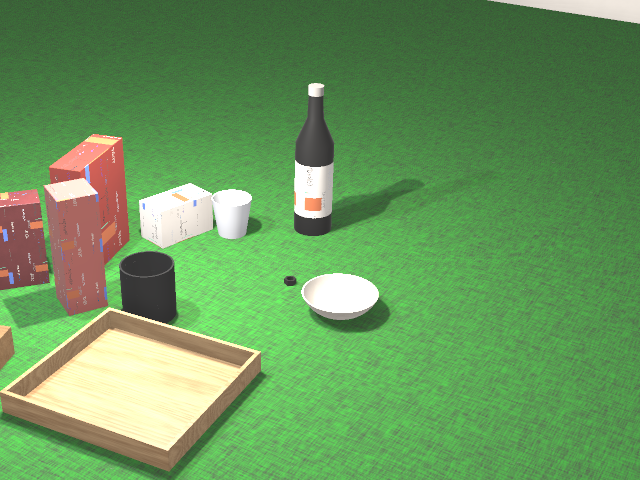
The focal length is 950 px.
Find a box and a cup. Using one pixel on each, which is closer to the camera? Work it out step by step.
Box: pixel (76, 245), depth ≈ 156.5 cm
Cup: pixel (231, 212), depth ≈ 184.4 cm
Comparison: 156.5 < 184.4
Answer: box
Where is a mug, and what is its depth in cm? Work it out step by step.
Position in the image: (148, 290)
Edge pixels: (121, 289), (174, 286)
Apparent size = √((174 - 121)² + (289 - 286)²) = 53 px
True size ≈ 8.7 cm
Depth = focal length · true size / apparent size = 950 · 8.7 / 53 = 155.9 cm
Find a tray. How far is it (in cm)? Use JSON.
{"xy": [133, 386], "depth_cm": 143.8}
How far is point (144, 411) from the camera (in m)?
1.385
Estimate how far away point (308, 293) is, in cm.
165.8
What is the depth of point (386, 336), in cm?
158.5
